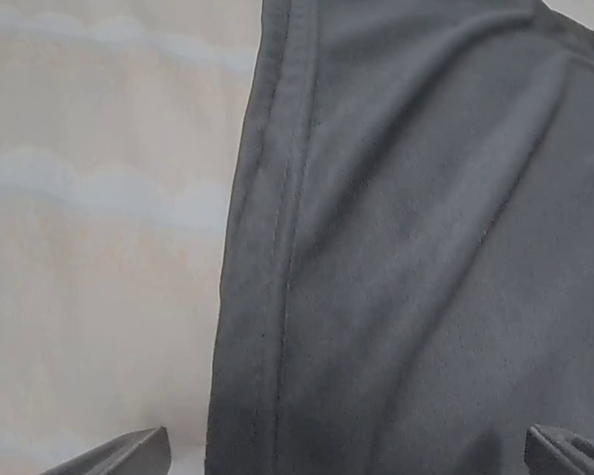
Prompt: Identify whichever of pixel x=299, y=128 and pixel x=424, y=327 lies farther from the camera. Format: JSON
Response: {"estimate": "pixel x=299, y=128"}

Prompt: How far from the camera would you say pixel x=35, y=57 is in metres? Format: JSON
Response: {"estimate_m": 0.13}

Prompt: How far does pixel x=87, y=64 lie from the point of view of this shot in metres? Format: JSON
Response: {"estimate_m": 0.13}

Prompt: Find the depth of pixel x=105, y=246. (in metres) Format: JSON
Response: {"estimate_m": 0.10}

